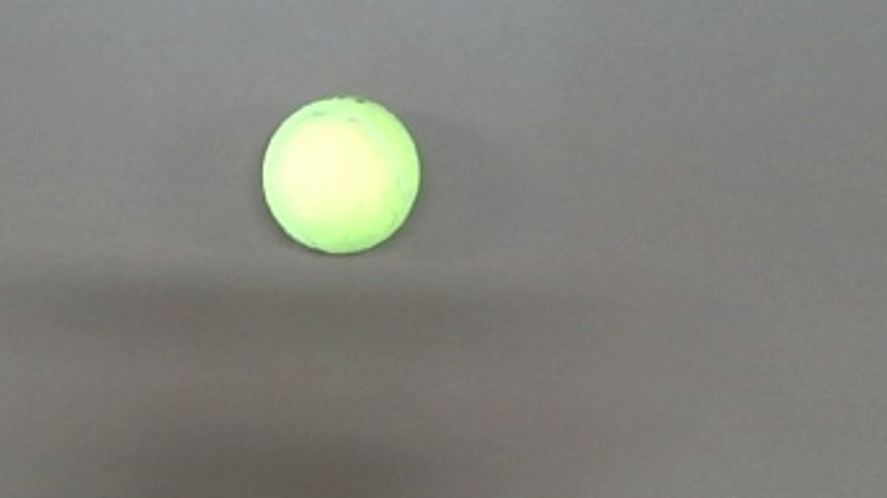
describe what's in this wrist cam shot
A bright yellow-green round object that looks like a tennis ball sits on a plain grey surface.
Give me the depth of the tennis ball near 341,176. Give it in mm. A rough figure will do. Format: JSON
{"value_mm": 402}
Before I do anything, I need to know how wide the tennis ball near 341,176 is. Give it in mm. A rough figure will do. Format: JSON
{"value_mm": 66}
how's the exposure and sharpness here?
Soft, grainy, with an overexposed highlight
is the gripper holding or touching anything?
No gripper visible, nothing seen held
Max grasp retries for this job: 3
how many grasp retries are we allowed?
Up to 3 grasp retries are allowed.
